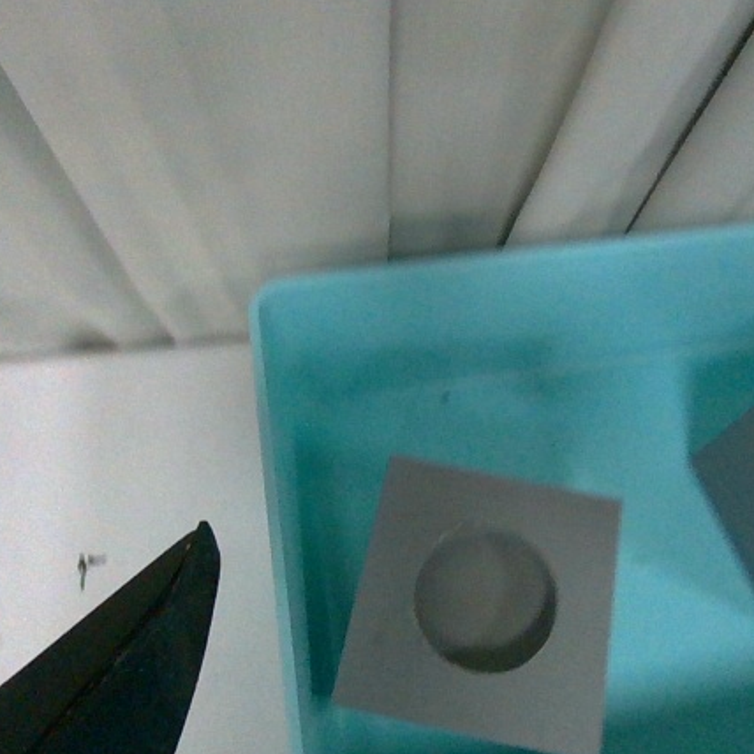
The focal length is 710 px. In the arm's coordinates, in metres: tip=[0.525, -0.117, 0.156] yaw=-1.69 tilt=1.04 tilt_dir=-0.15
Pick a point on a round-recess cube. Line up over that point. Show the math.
Round-recess cube: pixel (399, 663)
Spot straight below the gripper: (413, 676)
Gap right in the image: about -0.004 m
Gap up in the image: about 0.003 m
Image right, in the arm's axes = (cos(yaw), sin(yaw)) = (cos(-1.69), sin(-1.69)) = (-0.119, -0.993)
Image up, in the arm's axes = (-sin(yaw), cos(yaw)) = (0.993, -0.119)
Move = gap right * image right + gap up * image up = -0.004 * (-0.119, -0.993) + 0.003 * (0.993, -0.119) = (0.003, 0.004) m
Target = tip + move = (0.525, -0.117) + (0.003, 0.004) = (0.528, -0.113) m
Length of the move = sqrt(0.003^2 + 0.004^2) = 0.005 m
Lined up to begin with (within 0.02 m)? 0.005 < 0.02, so yes
